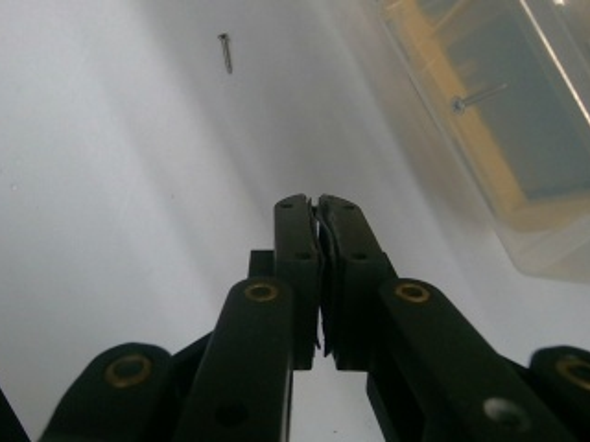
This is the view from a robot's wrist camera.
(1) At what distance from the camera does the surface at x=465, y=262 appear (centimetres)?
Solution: The camera is 27.4 centimetres from the surface at x=465, y=262.
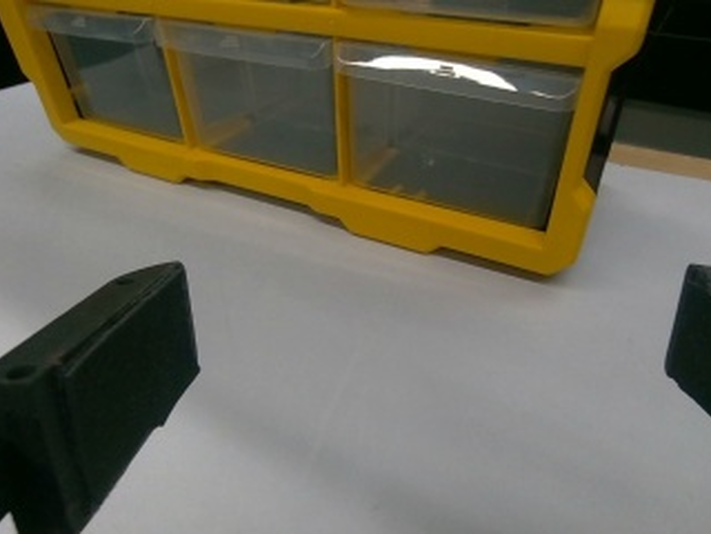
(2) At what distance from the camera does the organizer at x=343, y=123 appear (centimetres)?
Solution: The camera is 26.1 centimetres from the organizer at x=343, y=123.
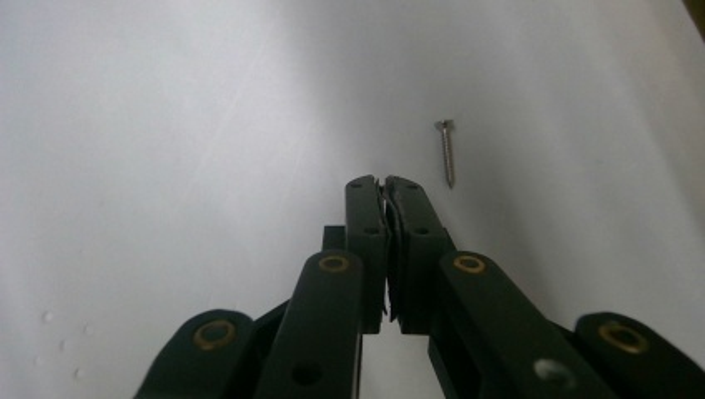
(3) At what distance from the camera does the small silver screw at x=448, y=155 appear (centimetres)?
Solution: The camera is 13.2 centimetres from the small silver screw at x=448, y=155.
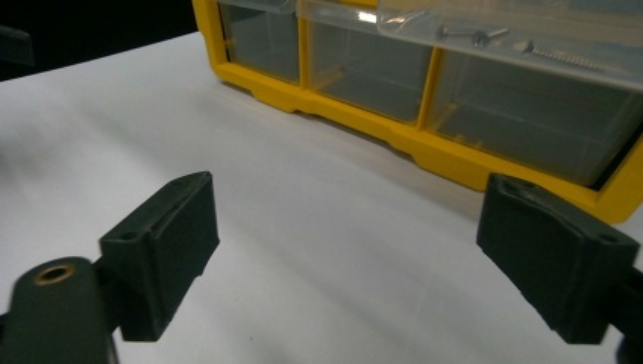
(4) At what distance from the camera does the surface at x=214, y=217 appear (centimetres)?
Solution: The camera is 10.0 centimetres from the surface at x=214, y=217.
